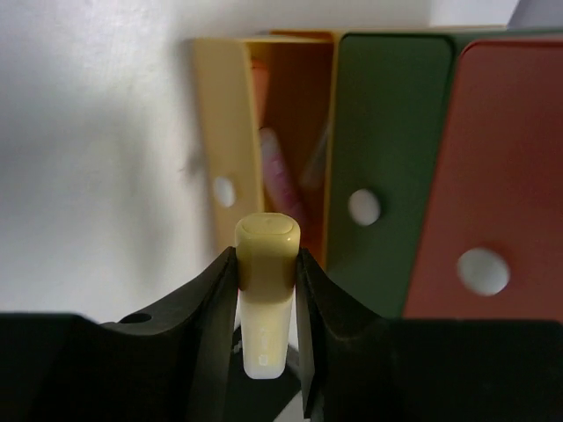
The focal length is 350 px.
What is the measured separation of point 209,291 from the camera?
94mm

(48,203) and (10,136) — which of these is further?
(48,203)

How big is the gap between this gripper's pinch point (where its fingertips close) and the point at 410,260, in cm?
9.1

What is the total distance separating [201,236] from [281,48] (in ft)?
0.515

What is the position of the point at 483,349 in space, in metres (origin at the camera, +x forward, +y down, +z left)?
(0.032, 0.013, -0.019)

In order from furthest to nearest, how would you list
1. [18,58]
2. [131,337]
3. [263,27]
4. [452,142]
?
1. [263,27]
2. [18,58]
3. [452,142]
4. [131,337]

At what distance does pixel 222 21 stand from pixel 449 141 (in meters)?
0.164

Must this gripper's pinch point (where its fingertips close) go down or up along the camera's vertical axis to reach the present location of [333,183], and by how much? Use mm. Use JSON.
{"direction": "up", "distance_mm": 38}

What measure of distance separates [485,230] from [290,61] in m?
0.184

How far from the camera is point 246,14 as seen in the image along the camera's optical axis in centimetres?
23.2

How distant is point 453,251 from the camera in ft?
0.549

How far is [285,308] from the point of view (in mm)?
144

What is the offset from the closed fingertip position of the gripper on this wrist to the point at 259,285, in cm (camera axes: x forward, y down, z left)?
(-1.4, 1.1, 0.2)

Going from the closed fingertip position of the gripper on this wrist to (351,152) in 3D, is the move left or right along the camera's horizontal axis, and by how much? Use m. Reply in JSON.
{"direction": "right", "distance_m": 0.048}

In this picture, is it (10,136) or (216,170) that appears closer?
(10,136)

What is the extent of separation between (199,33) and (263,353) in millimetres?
195

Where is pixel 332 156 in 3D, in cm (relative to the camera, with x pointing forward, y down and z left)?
(22.1, -3.9, -3.3)

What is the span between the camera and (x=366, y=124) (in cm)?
19.1

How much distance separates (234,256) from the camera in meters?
0.132

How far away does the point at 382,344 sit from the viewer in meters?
0.034

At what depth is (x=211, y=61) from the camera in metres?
0.201

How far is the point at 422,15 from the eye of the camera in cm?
33.0

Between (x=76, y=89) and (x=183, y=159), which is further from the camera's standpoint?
(x=183, y=159)

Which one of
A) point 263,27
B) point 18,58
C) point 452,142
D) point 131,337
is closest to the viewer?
point 131,337

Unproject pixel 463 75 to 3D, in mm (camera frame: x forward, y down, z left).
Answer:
(141, -58, -75)

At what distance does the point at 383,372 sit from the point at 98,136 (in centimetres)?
22.3

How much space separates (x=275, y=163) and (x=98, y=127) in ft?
0.389
